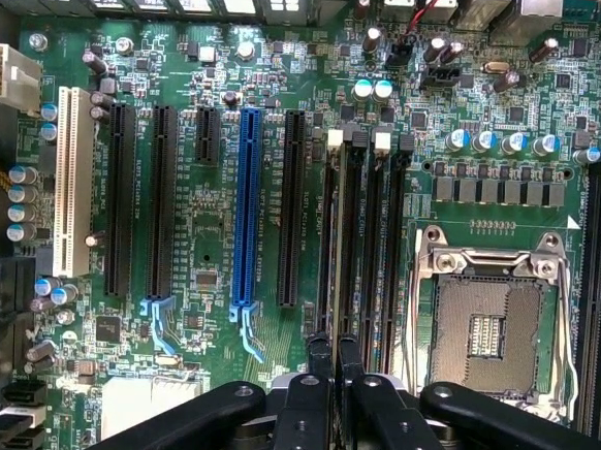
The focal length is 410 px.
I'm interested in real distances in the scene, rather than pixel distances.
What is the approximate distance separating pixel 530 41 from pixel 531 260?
101 mm

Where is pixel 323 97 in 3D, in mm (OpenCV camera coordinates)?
(11, -60, 194)

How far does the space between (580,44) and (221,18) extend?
0.554ft

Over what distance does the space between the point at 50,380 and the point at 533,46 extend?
28.4 cm

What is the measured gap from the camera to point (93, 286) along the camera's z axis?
0.197 m

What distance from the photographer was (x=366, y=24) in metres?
0.193

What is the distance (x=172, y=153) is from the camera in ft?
0.631

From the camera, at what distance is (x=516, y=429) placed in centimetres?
8.5

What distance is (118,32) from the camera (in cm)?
19.5

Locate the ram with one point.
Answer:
(338,251)

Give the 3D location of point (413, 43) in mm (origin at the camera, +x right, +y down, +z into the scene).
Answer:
(49, -78, 177)

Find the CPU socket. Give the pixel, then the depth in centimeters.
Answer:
(492, 324), 19.1 centimeters

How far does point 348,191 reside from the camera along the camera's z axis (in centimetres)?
19.1

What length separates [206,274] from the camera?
0.196 m

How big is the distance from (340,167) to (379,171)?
0.018m

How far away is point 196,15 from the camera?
0.191 meters
